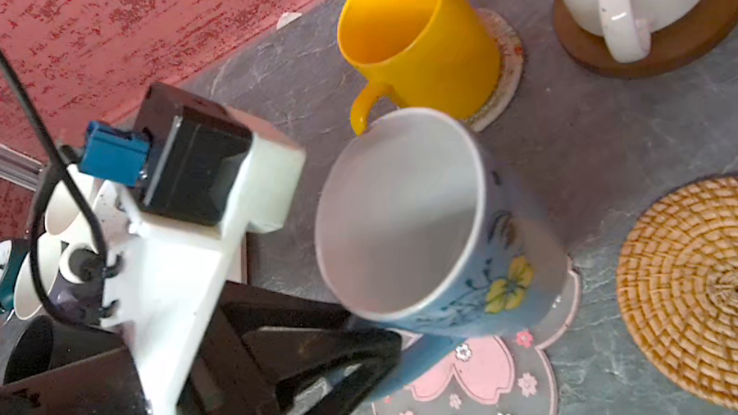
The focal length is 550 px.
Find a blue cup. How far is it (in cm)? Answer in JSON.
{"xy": [505, 266], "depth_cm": 19.4}
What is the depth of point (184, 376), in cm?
16.5
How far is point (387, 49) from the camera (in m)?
0.401
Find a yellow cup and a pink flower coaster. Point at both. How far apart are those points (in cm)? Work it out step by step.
Yellow cup: pixel (445, 44), depth ≈ 34.4 cm
Pink flower coaster: pixel (478, 401), depth ≈ 32.7 cm
Difference across the image ≈ 20.2 cm
Depth difference = 34.4 − 32.7 = 1.7 cm
Straight-line distance = √(difference across the image² + depth difference²) = √(20.2² + 1.7²) = 20.3 cm
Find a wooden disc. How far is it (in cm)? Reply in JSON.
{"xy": [718, 18], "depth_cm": 31.5}
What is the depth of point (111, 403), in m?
0.172
